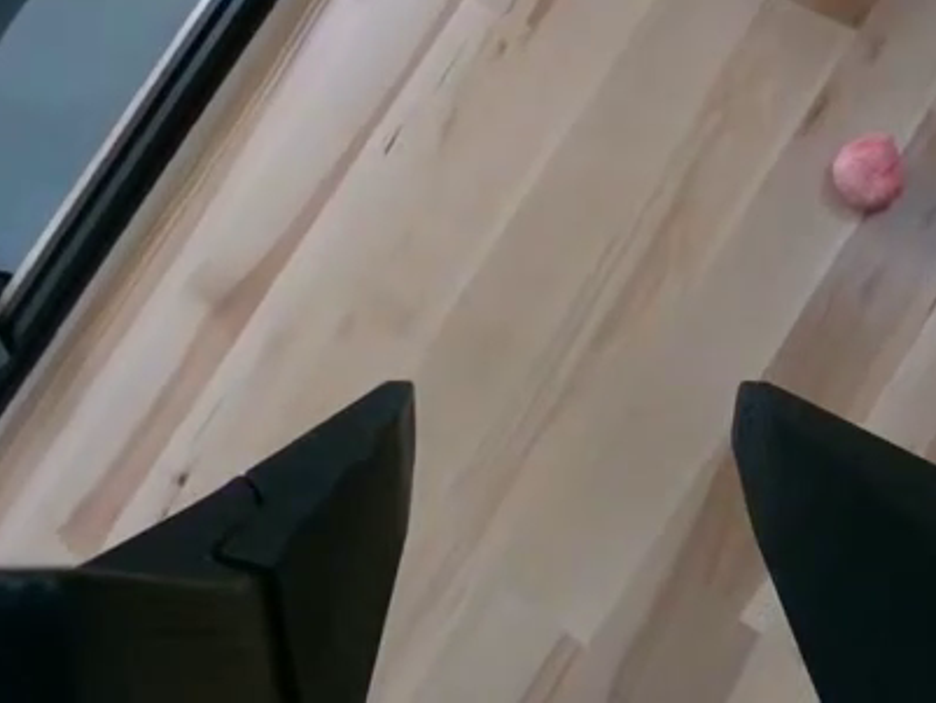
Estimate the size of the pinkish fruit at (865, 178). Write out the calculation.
Actual size ≈ 3.4 cm
Edges: (865, 134), (865, 213)
Apparent size = 213 − 134 = 79 px
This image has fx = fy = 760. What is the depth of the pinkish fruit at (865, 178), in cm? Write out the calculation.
Distance from the camera = focal length × actual size / apparent size = 760 × 3.4 / 79 = 32.7 cm
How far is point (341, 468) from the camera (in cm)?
7.6
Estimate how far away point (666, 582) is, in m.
0.32
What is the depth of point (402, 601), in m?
0.34
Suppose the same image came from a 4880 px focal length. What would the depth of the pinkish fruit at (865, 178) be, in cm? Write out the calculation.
Distance from the camera = focal length × actual size / apparent size = 4880 × 3.4 / 79 = 210.0 cm
